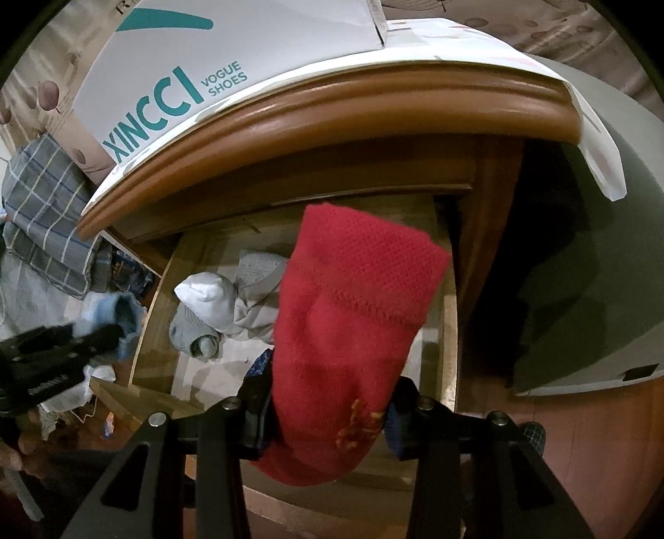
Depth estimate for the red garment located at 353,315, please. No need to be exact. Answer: 78mm.
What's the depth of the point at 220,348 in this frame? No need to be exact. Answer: 310mm.
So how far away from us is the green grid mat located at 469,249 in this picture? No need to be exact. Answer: No green grid mat visible.
